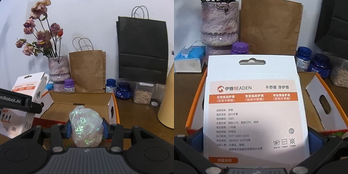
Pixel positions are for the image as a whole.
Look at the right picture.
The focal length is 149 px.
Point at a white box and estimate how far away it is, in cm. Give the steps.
Position in the image: (254, 109)
Edges: (203, 112), (305, 112)
Size in pixels = 305 - 203 = 102 px
Actual size: about 9.0 cm
Distance from the camera = focal length * actual size / size in pixels = 149 * 9.0 / 102 = 13.1 cm
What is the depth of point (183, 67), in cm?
47.2
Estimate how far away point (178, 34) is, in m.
0.566
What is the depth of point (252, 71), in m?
0.140
